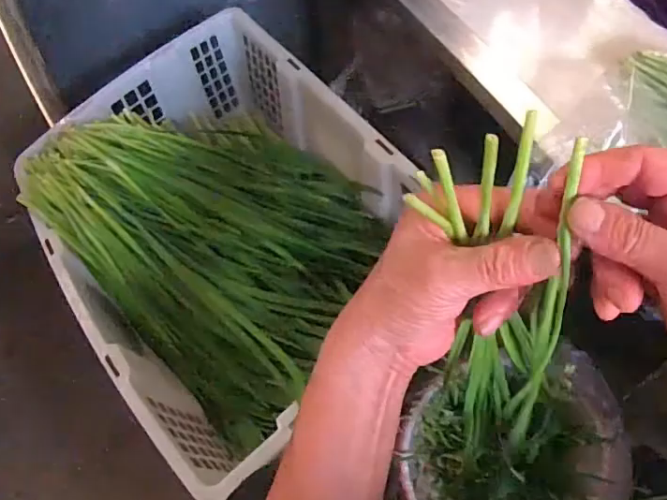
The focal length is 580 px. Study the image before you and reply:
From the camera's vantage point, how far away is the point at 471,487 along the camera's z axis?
0.581 m

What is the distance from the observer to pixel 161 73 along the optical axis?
2.186ft

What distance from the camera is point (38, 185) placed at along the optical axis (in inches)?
22.24

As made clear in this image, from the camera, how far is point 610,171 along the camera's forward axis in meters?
0.230

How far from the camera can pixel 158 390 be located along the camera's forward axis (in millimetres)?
509

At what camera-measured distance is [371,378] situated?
0.298m

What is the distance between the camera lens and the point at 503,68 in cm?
49.6

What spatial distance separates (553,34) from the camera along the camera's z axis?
1.706ft

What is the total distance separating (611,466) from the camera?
1.801 feet

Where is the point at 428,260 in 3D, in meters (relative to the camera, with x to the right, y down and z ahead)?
(0.045, 0.005, 0.269)
